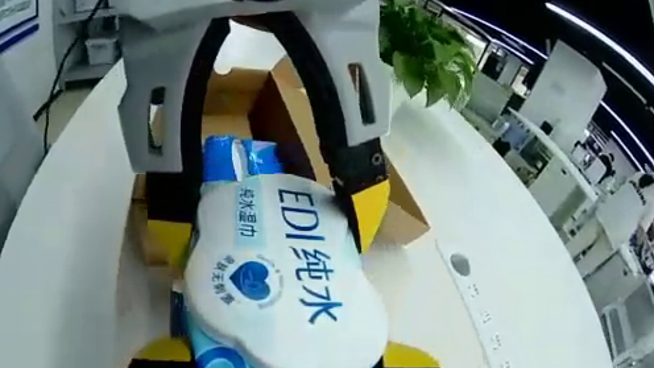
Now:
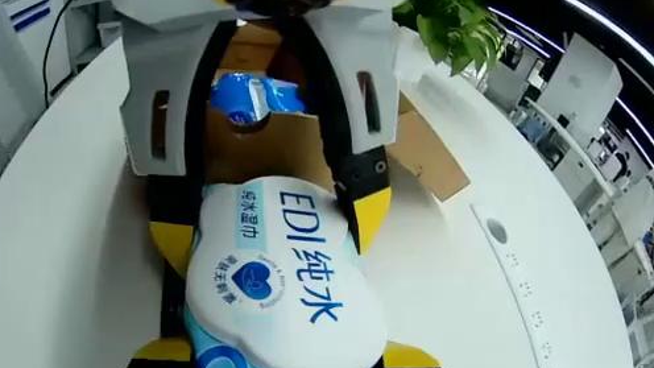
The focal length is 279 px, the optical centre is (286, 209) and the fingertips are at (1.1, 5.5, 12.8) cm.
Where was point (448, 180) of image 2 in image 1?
[411, 226]
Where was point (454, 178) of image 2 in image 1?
[416, 225]
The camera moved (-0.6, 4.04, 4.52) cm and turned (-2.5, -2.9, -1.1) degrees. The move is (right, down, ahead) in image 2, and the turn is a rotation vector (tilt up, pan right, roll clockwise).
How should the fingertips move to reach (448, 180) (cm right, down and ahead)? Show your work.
In image 1: (411, 226)
Lens distortion: too large to triangulate
Depth by eye: about 23.4 cm
Right of the camera: about 15.6 cm
Down from the camera: about -2.9 cm
From the fingertips = (right, down, depth) - fingertips = (15.6, -2.9, 23.4) - (1.1, 5.5, 12.8) = (14.5, -8.4, 10.6) cm
Between the fingers? no
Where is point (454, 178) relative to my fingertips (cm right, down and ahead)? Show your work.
In image 1: (416, 225)
Lens distortion: too large to triangulate
Depth by eye: about 23.2 cm
Right of the camera: about 16.1 cm
Down from the camera: about -3.0 cm
From the fingertips = (right, down, depth) - fingertips = (16.1, -3.0, 23.2) - (1.1, 5.5, 12.8) = (15.0, -8.5, 10.4) cm
Between the fingers? no
